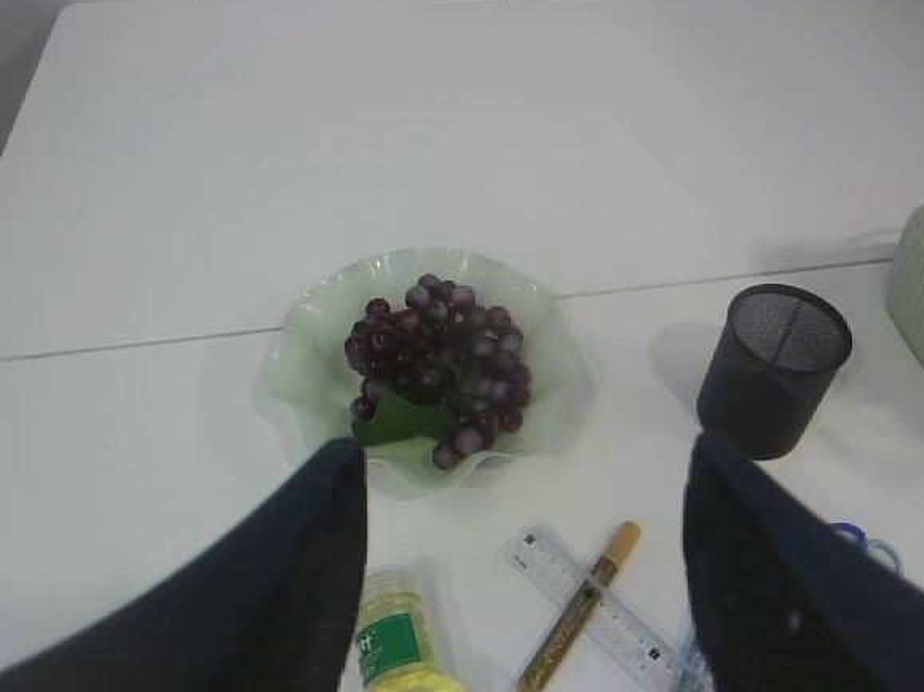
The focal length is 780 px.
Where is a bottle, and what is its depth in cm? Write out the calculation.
Position in the image: (394, 648)
Edge pixels: (360, 658), (428, 626)
Size in pixels = √((428 − 360)² + (658 − 626)²) = 75 px
Real size ≈ 3.9 cm
Depth = focal length × real size / size in pixels = 780 × 3.9 / 75 = 40.6 cm
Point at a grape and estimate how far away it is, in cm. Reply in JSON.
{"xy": [444, 456], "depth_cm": 53.6}
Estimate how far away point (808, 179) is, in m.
0.824
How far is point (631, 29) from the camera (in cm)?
103.3
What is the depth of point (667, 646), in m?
0.477
